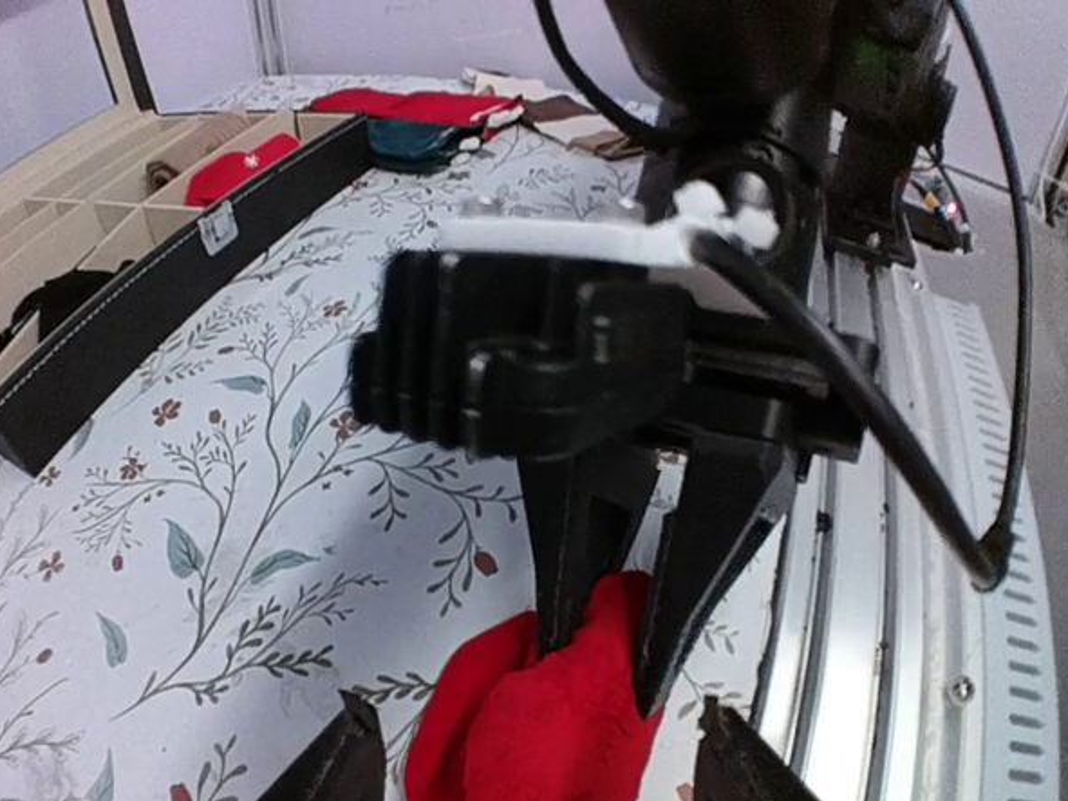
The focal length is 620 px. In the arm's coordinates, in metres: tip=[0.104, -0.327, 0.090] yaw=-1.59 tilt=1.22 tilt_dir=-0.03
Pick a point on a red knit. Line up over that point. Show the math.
Red knit: at (532, 751)
Where the gripper would land: (531, 780)
Gap right in the image ≈ 0.000 m
Gap up in the image ≈ 0.008 m
Image right, in the arm's axes = (cos(yaw), sin(yaw)) = (cos(-1.59), sin(-1.59)) = (-0.019, -1.000)
Image up, in the arm's axes = (-sin(yaw), cos(yaw)) = (1.000, -0.019)
Move = gap right * image right + gap up * image up = 0.000 * (-0.019, -1.000) + 0.008 * (1.000, -0.019) = (0.008, 0.000) m
Target = tip + move = (0.104, -0.327) + (0.008, 0.000) = (0.112, -0.327) m
Distance to move = sqrt(0.008^2 + 0.000^2) = 0.008 m
Lined up before moving (within 0.02 m)? 0.008 < 0.02, so yes
